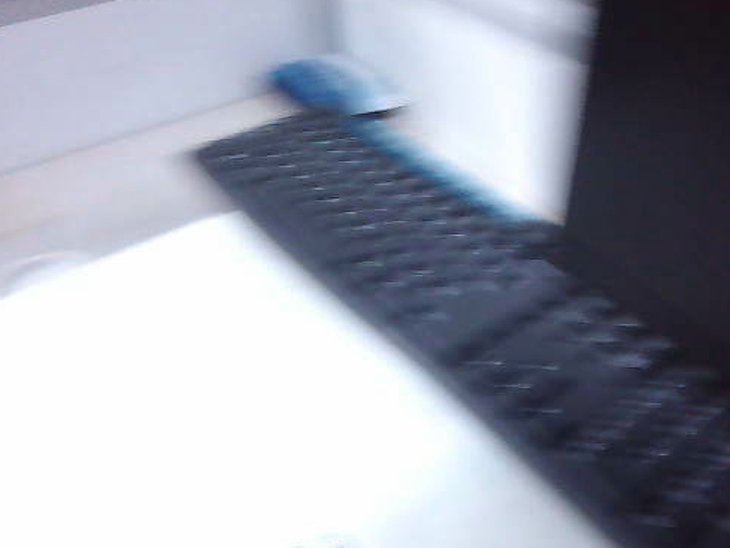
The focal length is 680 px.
1. How far is the black keyboard @ x=526, y=329 from where the picture was taken? Measure in mm.
~354mm
2. closer one? pixel x=347, y=99 / pixel x=721, y=426
Pixel x=721, y=426
3. quick q: pixel x=424, y=85 under 300mm from the cam? (Y/N)
N
4. Tell me: pixel x=26, y=291 or pixel x=400, y=342, which is nearer the camera?
Pixel x=400, y=342
